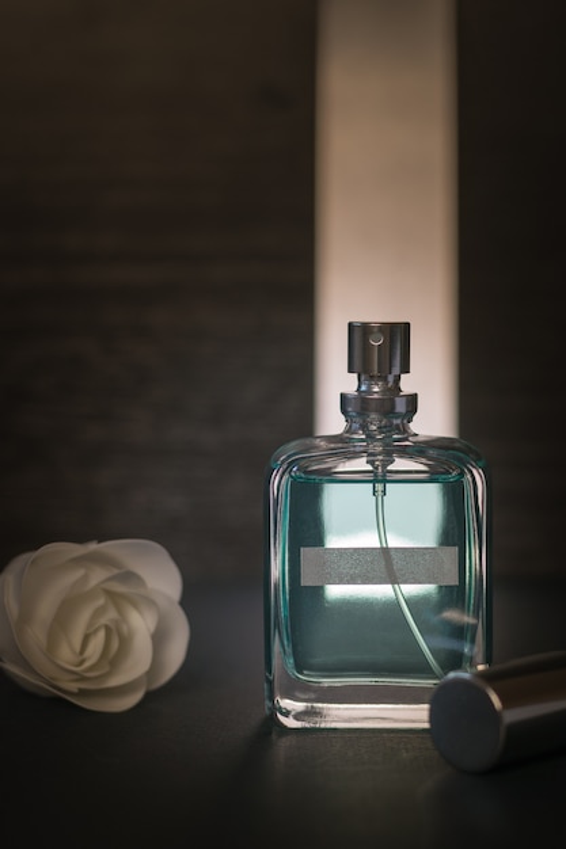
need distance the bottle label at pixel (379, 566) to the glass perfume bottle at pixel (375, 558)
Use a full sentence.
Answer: A string stretched from the bottle label at pixel (379, 566) to the glass perfume bottle at pixel (375, 558) would measure 2 millimeters.
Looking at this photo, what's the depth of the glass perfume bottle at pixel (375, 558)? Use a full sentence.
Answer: From the lens, the glass perfume bottle at pixel (375, 558) is about 457 millimeters away.
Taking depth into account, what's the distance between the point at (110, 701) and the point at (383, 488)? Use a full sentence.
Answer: distance from the point at (110, 701) to the point at (383, 488) is roughly 87 millimeters
